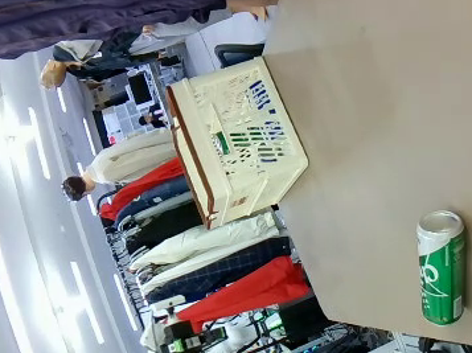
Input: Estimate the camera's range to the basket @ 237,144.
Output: 88 cm
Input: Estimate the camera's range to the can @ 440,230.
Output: 52 cm
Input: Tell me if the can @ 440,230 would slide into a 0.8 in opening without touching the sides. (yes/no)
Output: no
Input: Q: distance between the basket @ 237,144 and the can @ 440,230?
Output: 48 cm
